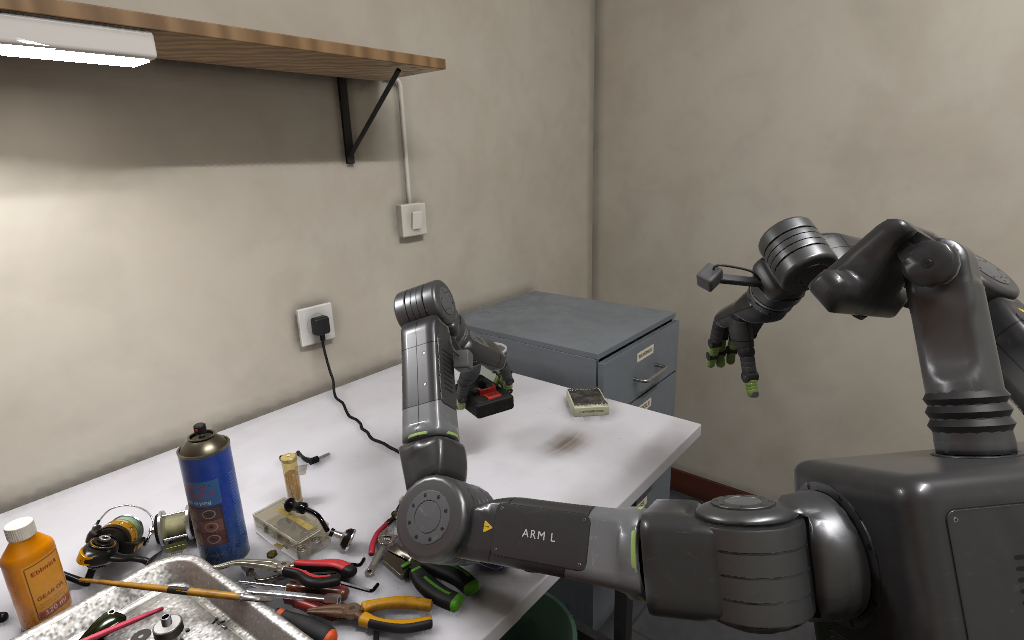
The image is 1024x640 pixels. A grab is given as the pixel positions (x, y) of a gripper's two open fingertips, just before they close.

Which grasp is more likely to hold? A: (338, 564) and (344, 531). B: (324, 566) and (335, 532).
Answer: A

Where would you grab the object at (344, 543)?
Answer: [[335, 561], [363, 532]]

